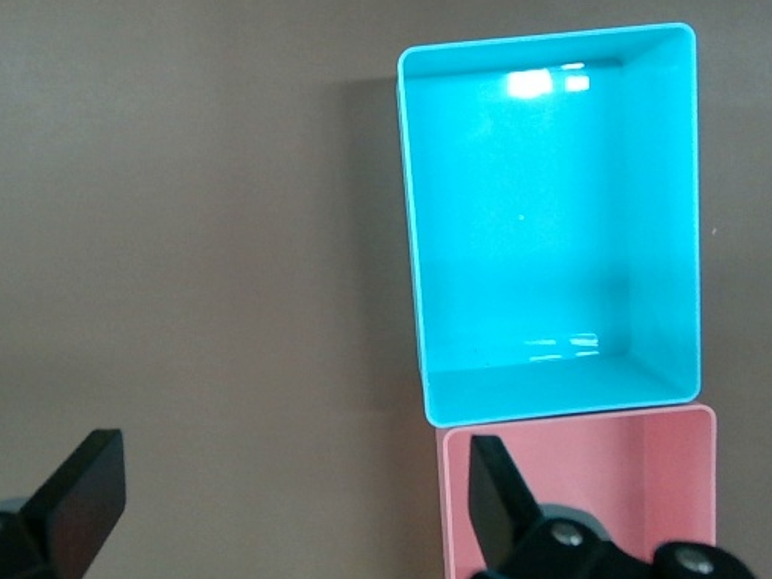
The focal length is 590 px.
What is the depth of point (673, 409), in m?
0.506
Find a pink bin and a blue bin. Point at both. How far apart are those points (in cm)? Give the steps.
Pink bin: at (632, 467), depth ≈ 61.5 cm
Blue bin: at (551, 145), depth ≈ 58.4 cm
Difference across the image ≈ 34.7 cm
Depth difference = 61.5 − 58.4 = 3.1 cm
Straight-line distance = √(difference across the image² + depth difference²) = √(34.7² + 3.1²) = 34.8 cm
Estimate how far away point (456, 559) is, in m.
0.614
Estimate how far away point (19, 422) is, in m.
0.606
